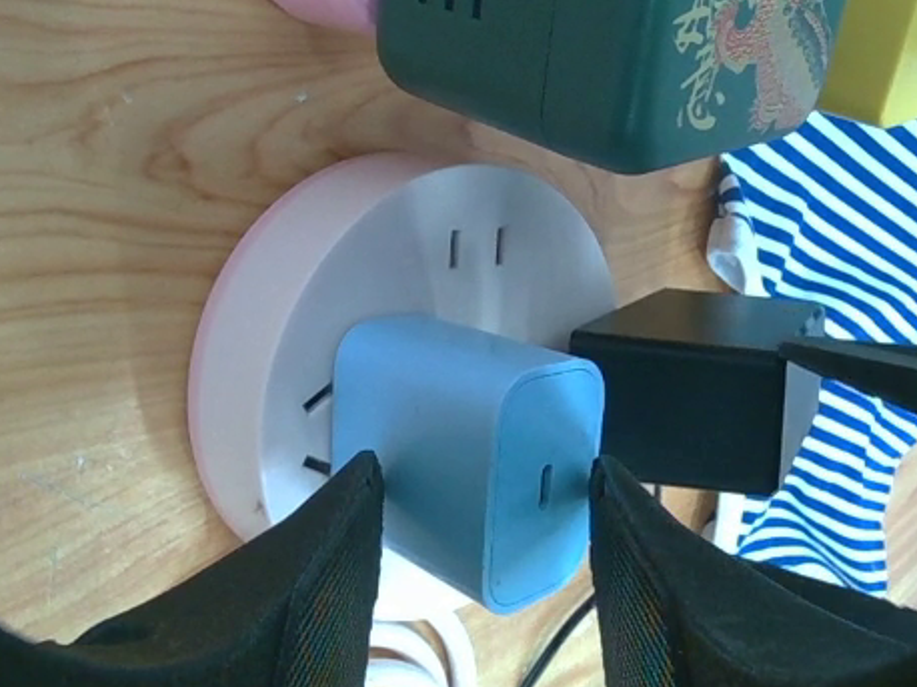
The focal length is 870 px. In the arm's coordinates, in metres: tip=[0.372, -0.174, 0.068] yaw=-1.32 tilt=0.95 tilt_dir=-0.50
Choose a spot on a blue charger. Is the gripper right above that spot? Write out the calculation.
Blue charger: at (471, 405)
Going straight down, the gripper lands at: (485, 460)
Gap right in the picture ≈ -0.010 m
Gap up in the picture ≈ 0.014 m
Picture right, in the arm's axes = (cos(yaw), sin(yaw)) = (cos(-1.32), sin(-1.32)) = (0.248, -0.969)
Picture up, in the arm's axes = (-sin(yaw), cos(yaw)) = (0.969, 0.248)
Move = gap right × picture right + gap up × picture up = -0.010 × (0.248, -0.969) + 0.014 × (0.969, 0.248) = (0.011, 0.013) m
New position = tip + move = (0.372, -0.174) + (0.011, 0.013) = (0.383, -0.161) m
Length of the move = √(0.011² + 0.013²) = 0.017 m
Lined up (within 0.02 m)? 0.017 < 0.02, so yes
